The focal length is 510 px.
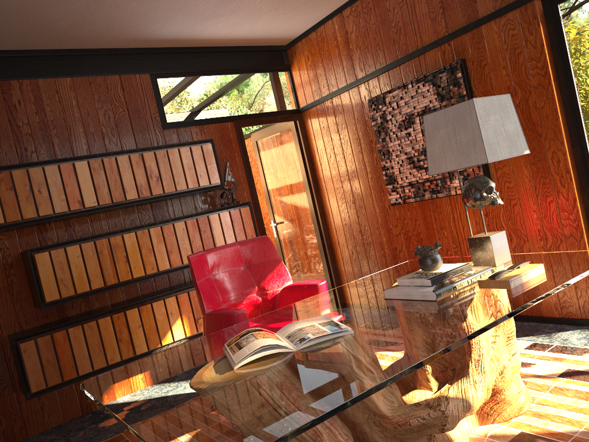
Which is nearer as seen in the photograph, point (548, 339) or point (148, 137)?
point (548, 339)

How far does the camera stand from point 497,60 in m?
3.17

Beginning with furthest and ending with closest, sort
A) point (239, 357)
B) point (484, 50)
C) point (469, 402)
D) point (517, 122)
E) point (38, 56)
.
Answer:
1. point (38, 56)
2. point (484, 50)
3. point (517, 122)
4. point (469, 402)
5. point (239, 357)

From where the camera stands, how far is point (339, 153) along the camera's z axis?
4.55 m

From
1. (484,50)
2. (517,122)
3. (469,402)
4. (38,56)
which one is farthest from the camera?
(38,56)

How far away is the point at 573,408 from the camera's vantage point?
7.06 ft

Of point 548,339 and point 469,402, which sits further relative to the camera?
point 548,339

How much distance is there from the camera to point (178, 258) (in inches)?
147

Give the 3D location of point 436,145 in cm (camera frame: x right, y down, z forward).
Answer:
(63, -34, 228)

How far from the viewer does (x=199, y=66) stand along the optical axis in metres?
4.33

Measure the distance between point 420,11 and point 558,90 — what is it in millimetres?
1129

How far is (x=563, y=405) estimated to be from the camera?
2.20m

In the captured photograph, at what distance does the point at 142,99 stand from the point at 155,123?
0.67ft

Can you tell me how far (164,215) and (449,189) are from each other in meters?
2.17

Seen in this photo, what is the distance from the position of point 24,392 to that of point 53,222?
3.65 ft

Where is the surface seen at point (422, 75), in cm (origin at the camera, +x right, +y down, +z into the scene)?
(90, -102, 359)

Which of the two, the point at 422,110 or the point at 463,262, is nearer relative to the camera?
the point at 463,262

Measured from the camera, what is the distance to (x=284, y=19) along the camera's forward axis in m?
4.15

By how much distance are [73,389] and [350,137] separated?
114 inches

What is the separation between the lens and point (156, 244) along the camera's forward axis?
12.0 feet

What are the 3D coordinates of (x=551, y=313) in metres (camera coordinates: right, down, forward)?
(1.63, 0.58, 3.23)

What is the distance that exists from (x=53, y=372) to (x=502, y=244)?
2749mm

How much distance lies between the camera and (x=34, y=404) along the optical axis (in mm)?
3412
